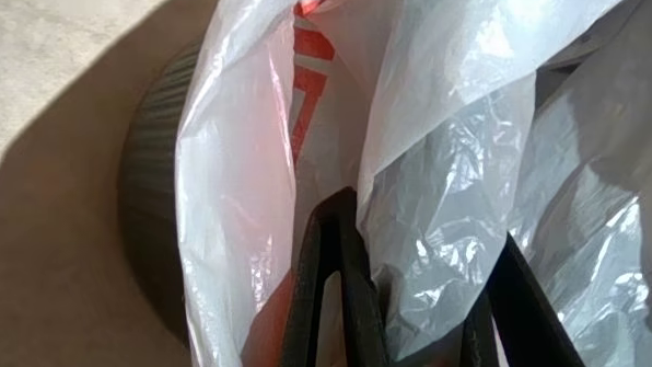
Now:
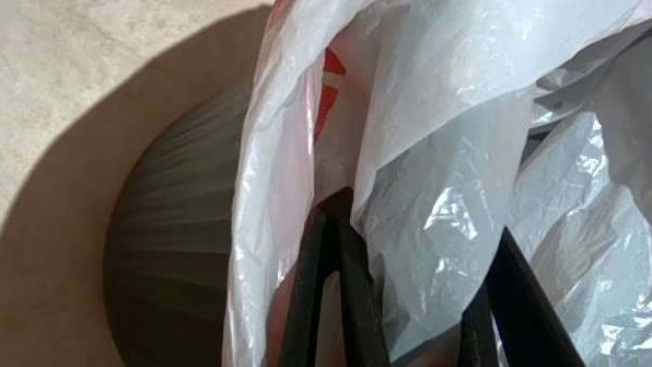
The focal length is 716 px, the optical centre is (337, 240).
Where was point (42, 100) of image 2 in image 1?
out of view
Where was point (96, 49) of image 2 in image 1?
out of view
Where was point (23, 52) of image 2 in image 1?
out of view
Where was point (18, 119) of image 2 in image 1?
out of view
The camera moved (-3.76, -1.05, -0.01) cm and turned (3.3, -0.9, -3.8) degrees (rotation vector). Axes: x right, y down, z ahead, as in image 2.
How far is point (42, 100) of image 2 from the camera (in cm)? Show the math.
Same point in image 1: out of view, so can't triangulate
Depth by eye ≈ 36.5 cm
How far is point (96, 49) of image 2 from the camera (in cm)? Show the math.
Same point in image 1: out of view, so can't triangulate
Depth by eye ≈ 37.7 cm
